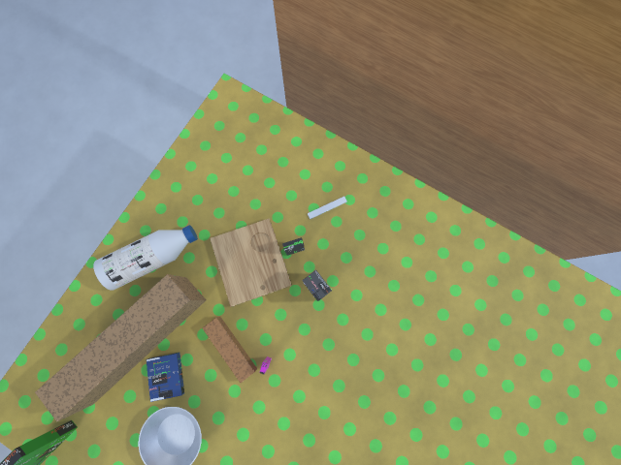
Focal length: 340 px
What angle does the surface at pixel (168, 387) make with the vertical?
90 degrees

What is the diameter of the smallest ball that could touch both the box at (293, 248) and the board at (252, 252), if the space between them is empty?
1 cm

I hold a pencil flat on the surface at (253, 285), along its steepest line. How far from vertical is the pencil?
90 degrees

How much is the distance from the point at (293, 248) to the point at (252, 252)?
9 cm

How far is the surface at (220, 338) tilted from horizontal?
0 degrees

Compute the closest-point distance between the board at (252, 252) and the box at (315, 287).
2 cm

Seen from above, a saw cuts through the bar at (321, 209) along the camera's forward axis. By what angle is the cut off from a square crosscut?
26 degrees

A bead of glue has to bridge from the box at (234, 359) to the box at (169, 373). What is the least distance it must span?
6 cm

